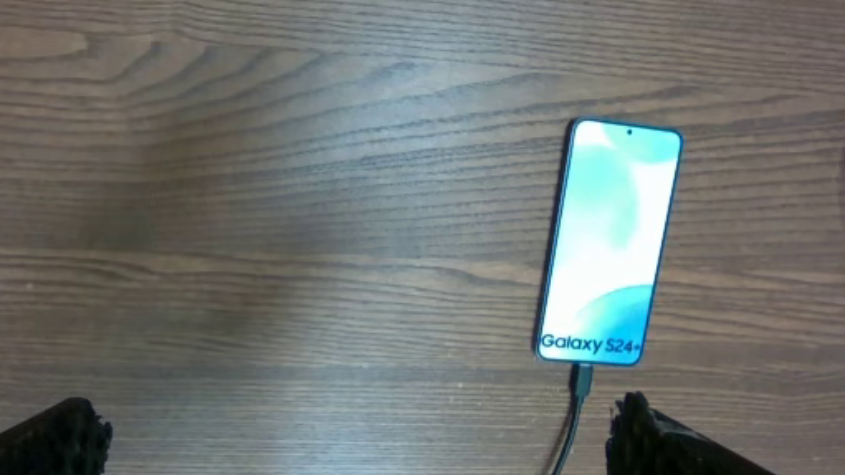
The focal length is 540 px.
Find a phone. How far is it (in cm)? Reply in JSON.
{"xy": [620, 156], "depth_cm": 33.6}
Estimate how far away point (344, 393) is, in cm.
34.9
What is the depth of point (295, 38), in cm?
31.2
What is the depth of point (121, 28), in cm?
30.1
